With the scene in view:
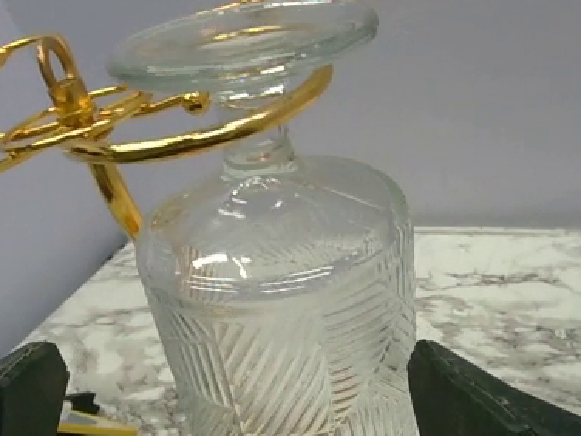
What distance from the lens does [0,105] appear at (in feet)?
2.534

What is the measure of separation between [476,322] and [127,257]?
50.2 centimetres

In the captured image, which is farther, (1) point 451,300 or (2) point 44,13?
(2) point 44,13

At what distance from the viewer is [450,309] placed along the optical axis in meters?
0.559

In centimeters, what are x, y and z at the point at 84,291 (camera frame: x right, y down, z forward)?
(-27.6, 9.8, 79.0)

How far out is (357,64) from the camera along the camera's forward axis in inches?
24.88

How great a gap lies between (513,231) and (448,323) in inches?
6.12

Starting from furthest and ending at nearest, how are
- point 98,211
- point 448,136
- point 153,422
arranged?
1. point 98,211
2. point 448,136
3. point 153,422

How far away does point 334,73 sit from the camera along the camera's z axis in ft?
2.119

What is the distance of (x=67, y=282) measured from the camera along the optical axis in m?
0.848

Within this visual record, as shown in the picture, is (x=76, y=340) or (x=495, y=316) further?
(x=76, y=340)

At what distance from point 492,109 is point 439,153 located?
0.072 meters

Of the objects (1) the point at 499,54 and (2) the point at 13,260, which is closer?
(1) the point at 499,54

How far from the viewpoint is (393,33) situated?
0.600 m

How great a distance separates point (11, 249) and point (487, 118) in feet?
1.953

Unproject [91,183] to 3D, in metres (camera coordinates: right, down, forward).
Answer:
(-0.297, -0.052, 0.899)

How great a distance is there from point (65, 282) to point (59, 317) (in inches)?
4.38

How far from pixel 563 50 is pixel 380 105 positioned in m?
0.175

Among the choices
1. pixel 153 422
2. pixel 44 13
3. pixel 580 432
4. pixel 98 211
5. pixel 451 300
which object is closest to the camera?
pixel 580 432

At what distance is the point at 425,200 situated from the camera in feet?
2.247

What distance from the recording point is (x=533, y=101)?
58.0 cm

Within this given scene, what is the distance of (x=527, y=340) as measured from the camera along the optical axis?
0.498m

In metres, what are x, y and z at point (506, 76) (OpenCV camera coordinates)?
(0.196, -0.128, 0.578)
